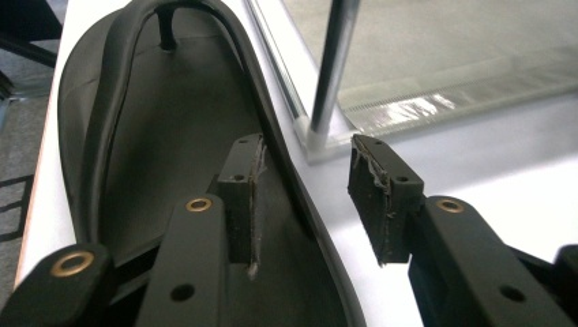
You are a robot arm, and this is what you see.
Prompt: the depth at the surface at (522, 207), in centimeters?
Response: 16.6 cm

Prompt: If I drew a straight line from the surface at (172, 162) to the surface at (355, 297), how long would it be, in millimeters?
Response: 116 mm

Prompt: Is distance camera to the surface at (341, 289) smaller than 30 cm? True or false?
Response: True

